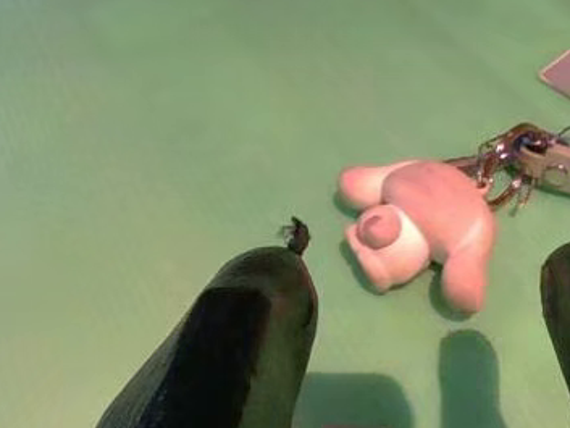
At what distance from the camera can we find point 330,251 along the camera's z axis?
0.611ft

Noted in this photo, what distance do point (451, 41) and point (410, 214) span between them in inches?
4.19

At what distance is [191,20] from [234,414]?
0.221 metres

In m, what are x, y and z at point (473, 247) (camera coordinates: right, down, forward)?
(0.047, 0.009, 0.157)

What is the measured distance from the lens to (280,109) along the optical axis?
0.226 metres

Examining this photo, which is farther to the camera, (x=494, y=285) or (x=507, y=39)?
(x=507, y=39)

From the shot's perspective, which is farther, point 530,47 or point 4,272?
point 530,47

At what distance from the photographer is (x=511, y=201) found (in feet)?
0.621

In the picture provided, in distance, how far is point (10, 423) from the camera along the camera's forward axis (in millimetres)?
167

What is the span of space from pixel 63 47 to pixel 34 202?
0.077 metres

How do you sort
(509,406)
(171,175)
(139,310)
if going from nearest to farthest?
(509,406) → (139,310) → (171,175)

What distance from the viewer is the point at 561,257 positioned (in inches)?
3.73

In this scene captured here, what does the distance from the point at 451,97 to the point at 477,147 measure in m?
0.025

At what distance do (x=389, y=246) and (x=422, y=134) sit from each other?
0.063 m

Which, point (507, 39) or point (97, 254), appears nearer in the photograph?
point (97, 254)

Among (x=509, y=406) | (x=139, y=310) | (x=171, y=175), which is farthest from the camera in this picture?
(x=171, y=175)

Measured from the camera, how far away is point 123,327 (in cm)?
18.0

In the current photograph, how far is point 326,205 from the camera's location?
19.7 centimetres

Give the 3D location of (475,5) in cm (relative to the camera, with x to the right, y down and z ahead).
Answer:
(7.7, -8.4, 25.4)

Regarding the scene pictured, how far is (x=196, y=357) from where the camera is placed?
7.2cm

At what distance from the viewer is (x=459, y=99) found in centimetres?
22.1

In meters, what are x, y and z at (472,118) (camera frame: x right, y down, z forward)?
(0.063, -0.032, 0.215)
